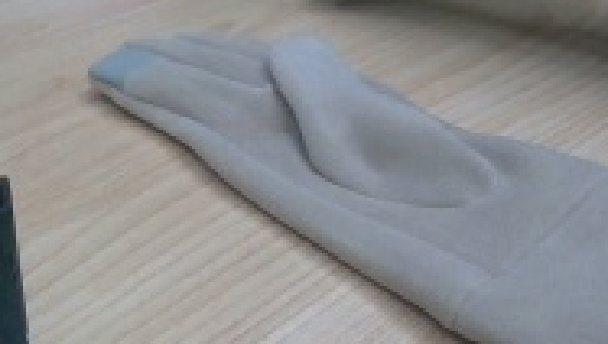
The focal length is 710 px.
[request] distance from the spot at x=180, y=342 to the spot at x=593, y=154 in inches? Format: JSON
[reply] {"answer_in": 6.4}
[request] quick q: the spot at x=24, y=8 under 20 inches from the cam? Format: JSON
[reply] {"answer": true}
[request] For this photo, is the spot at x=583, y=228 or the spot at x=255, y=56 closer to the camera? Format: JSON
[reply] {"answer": "spot at x=583, y=228"}
